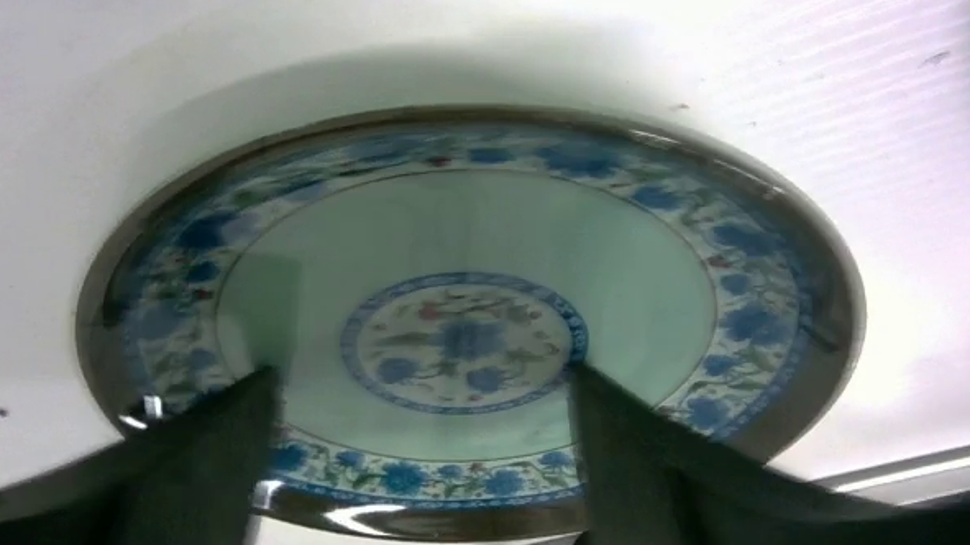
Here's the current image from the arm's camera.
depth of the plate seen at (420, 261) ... 11.4 centimetres.
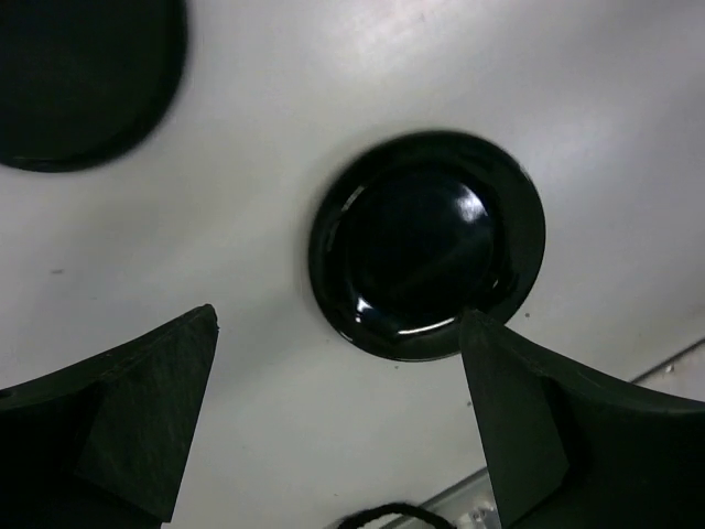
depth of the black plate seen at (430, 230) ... 26.8 centimetres.
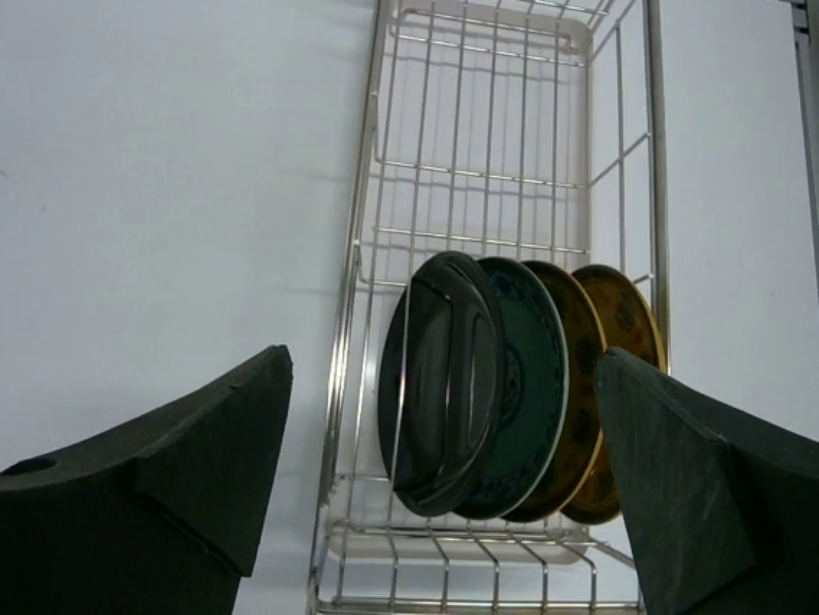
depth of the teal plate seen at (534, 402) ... 30.2 centimetres.
